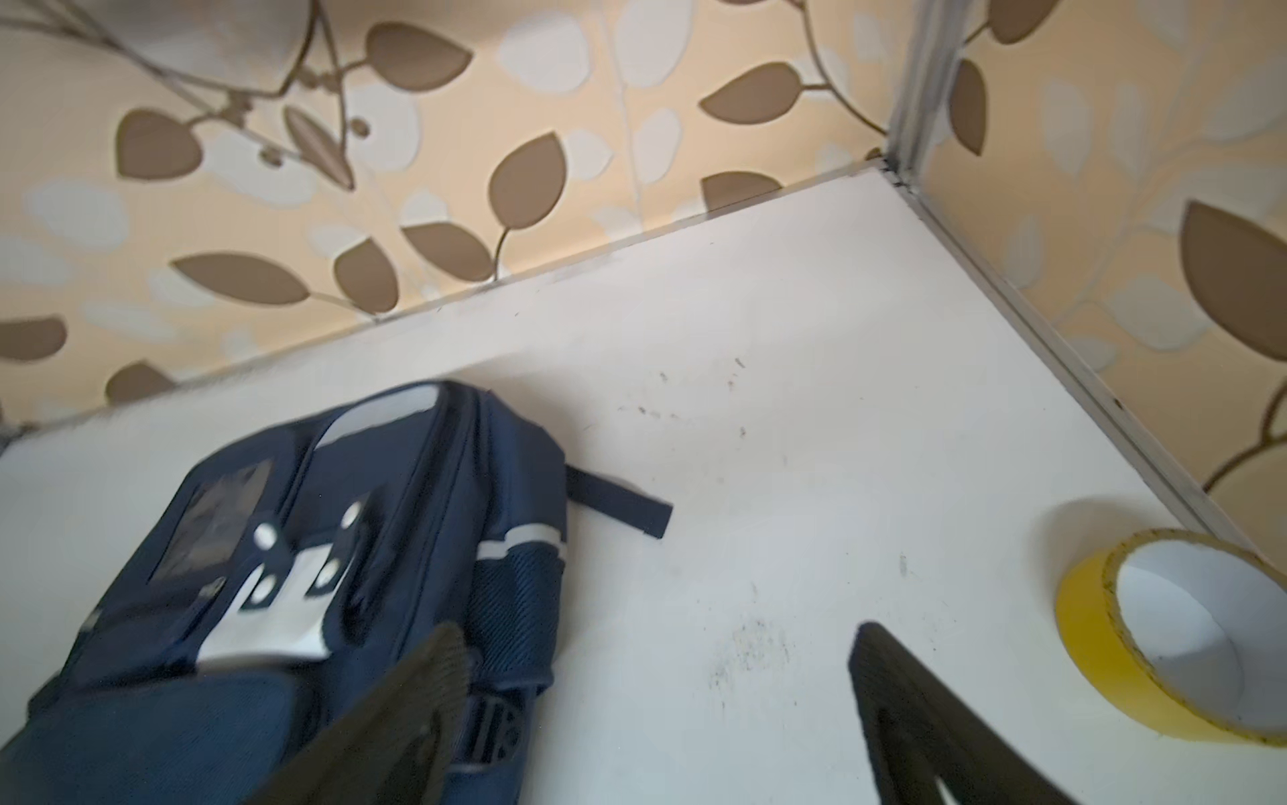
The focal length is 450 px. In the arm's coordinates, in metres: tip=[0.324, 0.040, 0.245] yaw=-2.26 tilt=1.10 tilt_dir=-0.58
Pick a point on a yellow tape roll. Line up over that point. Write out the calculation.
Yellow tape roll: pixel (1146, 700)
Spot straight below the gripper: (729, 717)
Error right in the image ≈ 0.211 m
Error up in the image ≈ 0.005 m
Image right, in the arm's axes = (cos(yaw), sin(yaw)) = (cos(-2.26), sin(-2.26)) = (-0.636, -0.772)
Image up, in the arm's axes = (-sin(yaw), cos(yaw)) = (0.772, -0.636)
Move = error right × image right + error up × image up = 0.211 × (-0.636, -0.772) + 0.005 × (0.772, -0.636) = (-0.130, -0.166) m
Goal = tip + move = (0.324, 0.040) + (-0.130, -0.166) = (0.194, -0.126) m
Length of the move = √((-0.130)² + (-0.166)²) = 0.211 m
Lined up already (within 0.02 m)? 0.211 ≥ 0.02, so no
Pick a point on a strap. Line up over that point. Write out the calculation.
Strap: pixel (645, 512)
Spot straight below the gripper: (729, 717)
Error right in the image ≈ -0.055 m
Error up in the image ≈ 0.128 m
Image right, in the arm's axes = (cos(yaw), sin(yaw)) = (cos(-2.26), sin(-2.26)) = (-0.636, -0.772)
Image up, in the arm's axes = (-sin(yaw), cos(yaw)) = (0.772, -0.636)
Move = error right × image right + error up × image up = -0.055 × (-0.636, -0.772) + 0.128 × (0.772, -0.636) = (0.134, -0.039) m
Goal = tip + move = (0.324, 0.040) + (0.134, -0.039) = (0.458, 0.001) m
Length of the move = √(0.134² + (-0.039)²) = 0.140 m
Lined up already (within 0.02 m)? 0.140 ≥ 0.02, so no
